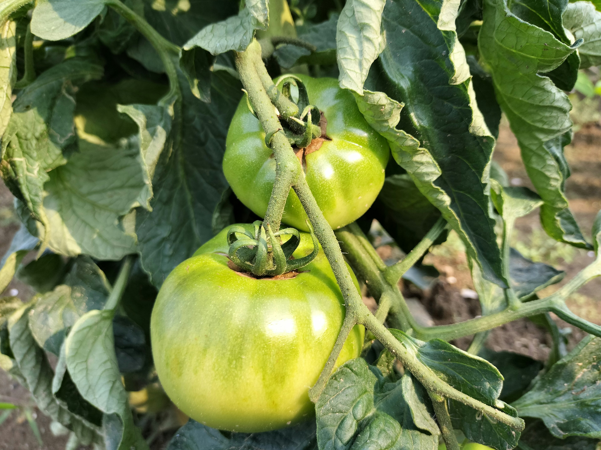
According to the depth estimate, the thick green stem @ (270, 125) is 0.261 meters from the camera.
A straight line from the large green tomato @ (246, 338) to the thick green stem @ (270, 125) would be 0.080 meters long.
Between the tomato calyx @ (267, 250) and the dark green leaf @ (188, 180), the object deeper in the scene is the dark green leaf.
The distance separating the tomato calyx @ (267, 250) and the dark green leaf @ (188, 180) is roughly 0.113 meters.
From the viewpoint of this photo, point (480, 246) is 0.293 meters away.
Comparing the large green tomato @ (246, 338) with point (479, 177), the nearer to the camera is the large green tomato @ (246, 338).
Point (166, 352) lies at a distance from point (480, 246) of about 0.135 meters.
